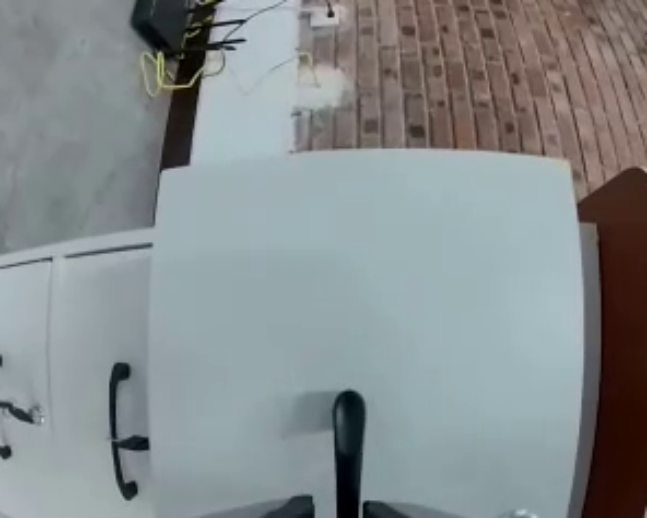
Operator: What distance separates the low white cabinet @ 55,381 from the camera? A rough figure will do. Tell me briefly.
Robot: Close to 251 mm.
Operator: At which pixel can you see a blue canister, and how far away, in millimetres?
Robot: No blue canister in view, so I can't say.
